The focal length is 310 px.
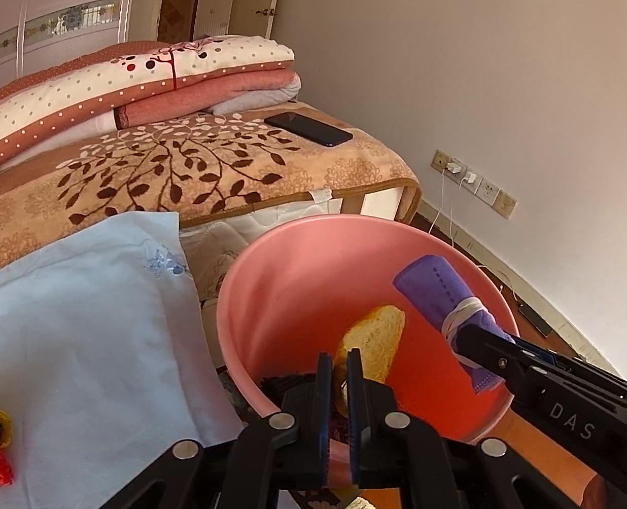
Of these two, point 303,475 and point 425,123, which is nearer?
point 303,475

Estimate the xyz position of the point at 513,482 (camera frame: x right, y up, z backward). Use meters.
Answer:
(0.043, -0.050, -0.044)

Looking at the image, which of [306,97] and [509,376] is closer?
[509,376]

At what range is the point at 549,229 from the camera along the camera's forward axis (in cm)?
91.1

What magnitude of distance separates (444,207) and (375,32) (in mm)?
990

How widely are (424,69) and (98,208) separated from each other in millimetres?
1382

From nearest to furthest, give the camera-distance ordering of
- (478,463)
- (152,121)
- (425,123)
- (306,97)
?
(478,463)
(152,121)
(425,123)
(306,97)

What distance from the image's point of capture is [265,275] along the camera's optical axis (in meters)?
0.26

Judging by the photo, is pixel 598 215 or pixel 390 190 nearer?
pixel 390 190

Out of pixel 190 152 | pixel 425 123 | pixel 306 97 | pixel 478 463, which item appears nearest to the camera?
pixel 478 463

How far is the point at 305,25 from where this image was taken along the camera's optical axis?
5.645 feet

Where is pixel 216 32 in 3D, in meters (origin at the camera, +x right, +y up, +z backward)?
(-1.081, 2.403, -2.627)

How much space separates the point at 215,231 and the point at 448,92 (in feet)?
3.91

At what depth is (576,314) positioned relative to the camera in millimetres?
856

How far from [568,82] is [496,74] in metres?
0.30

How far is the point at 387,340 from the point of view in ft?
0.46

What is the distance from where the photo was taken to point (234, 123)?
1.682 feet

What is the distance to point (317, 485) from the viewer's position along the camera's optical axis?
0.06 metres

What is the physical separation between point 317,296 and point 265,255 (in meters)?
0.10

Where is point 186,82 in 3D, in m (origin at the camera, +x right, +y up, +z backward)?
(-0.230, 0.308, -0.464)

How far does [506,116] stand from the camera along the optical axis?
3.087 feet

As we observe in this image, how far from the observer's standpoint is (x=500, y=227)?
42.70 inches

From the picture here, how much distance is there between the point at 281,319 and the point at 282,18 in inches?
97.37
